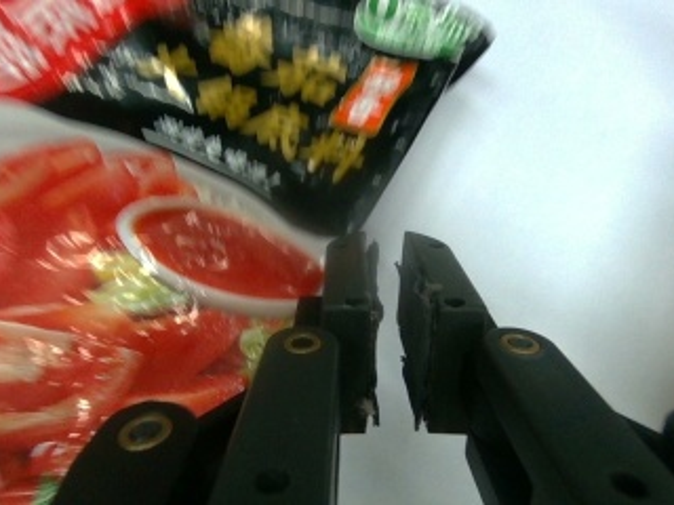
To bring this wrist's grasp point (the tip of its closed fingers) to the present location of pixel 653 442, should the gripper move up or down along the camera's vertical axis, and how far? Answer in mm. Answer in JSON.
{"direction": "down", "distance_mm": 18}

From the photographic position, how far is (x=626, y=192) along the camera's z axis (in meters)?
0.168

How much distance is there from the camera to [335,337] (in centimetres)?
7.5

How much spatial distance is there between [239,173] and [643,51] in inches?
7.42

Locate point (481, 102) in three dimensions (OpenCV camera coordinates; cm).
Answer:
(5.6, -5.8, 17.7)

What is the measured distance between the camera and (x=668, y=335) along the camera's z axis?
0.148 m

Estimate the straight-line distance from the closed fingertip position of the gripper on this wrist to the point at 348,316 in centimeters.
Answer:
3.8

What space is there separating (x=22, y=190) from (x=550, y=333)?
0.152 m

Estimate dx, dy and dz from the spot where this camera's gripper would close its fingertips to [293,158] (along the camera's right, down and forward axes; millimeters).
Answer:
(-22, -34, 21)

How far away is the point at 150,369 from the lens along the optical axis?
0.099 m

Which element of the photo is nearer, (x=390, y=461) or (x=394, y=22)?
(x=390, y=461)

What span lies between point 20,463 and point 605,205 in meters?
0.185

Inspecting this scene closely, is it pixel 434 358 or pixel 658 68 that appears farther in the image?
pixel 658 68

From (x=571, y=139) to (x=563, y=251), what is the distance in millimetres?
49

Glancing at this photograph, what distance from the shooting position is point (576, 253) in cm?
15.6

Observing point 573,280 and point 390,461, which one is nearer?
point 390,461

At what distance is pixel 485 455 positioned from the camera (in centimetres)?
6.9

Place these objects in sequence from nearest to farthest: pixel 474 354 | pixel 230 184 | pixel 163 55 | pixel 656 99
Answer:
pixel 474 354, pixel 230 184, pixel 163 55, pixel 656 99

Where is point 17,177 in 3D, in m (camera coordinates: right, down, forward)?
(-0.077, -0.018, 0.110)

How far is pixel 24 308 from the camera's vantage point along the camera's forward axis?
0.095 meters

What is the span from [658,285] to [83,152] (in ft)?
0.602

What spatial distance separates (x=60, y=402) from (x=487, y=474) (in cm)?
8.3

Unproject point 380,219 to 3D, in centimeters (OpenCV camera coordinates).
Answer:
(1.4, -1.1, 15.3)

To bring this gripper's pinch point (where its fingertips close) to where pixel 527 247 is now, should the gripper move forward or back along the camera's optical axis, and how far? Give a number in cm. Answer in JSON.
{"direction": "forward", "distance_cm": 4.3}

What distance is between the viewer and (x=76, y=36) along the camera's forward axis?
0.458 feet

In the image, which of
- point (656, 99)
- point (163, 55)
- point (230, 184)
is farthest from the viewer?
point (656, 99)

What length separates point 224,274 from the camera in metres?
0.110
